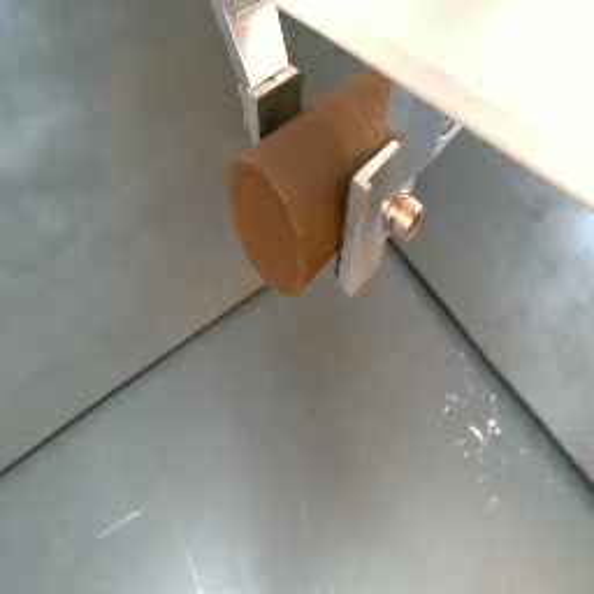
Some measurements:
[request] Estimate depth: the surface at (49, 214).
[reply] Roughly 9.4 in.
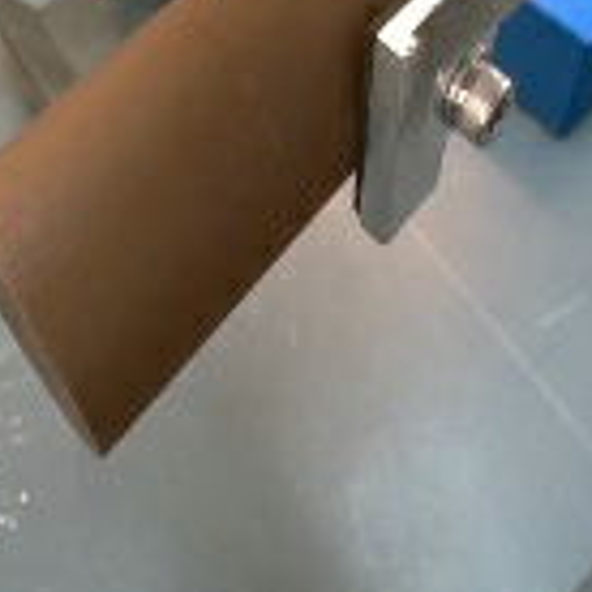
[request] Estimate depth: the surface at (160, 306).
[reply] Roughly 3.9 in.
